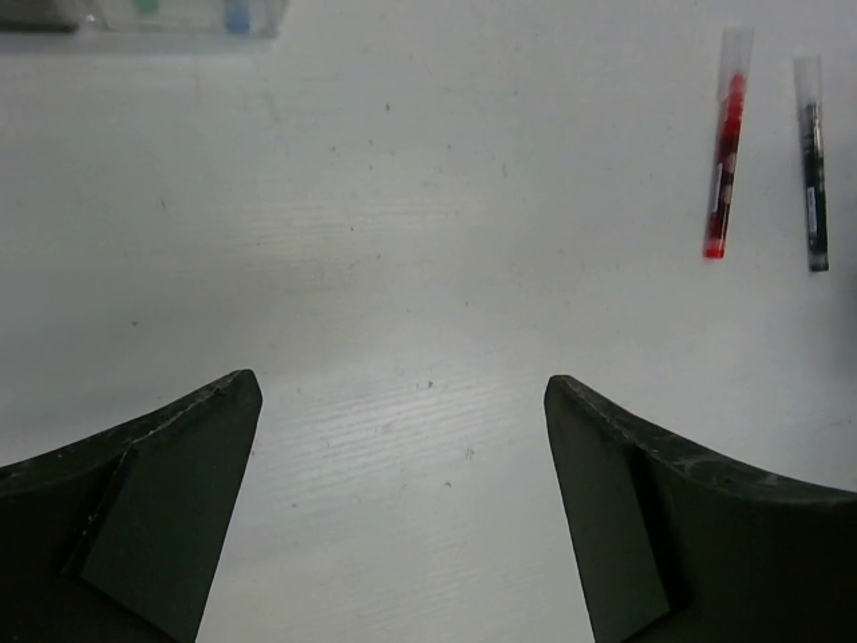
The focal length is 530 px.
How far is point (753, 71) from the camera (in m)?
0.332
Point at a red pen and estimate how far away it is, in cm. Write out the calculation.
Pixel: (737, 36)
Edge pixels: (710, 258), (739, 28)
Apparent size = sqrt((739 - 710)**2 + (258 - 28)**2) = 232 px
Actual size ~ 14.5 cm
Depth = focal length * actual size / apparent size = 530 * 14.5 / 232 = 33.1 cm
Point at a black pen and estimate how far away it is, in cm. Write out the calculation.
Pixel: (808, 67)
Edge pixels: (807, 58), (816, 271)
Apparent size = sqrt((816 - 807)**2 + (271 - 58)**2) = 213 px
Actual size ~ 14.2 cm
Depth = focal length * actual size / apparent size = 530 * 14.2 / 213 = 35.3 cm
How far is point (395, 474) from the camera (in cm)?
26.8
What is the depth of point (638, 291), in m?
0.313
